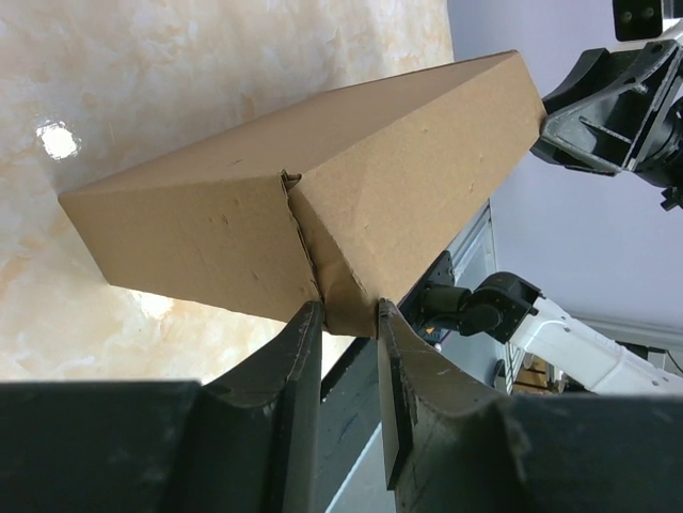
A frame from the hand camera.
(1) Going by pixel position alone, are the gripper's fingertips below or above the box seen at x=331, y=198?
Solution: below
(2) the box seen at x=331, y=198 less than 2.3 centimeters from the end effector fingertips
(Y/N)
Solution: N
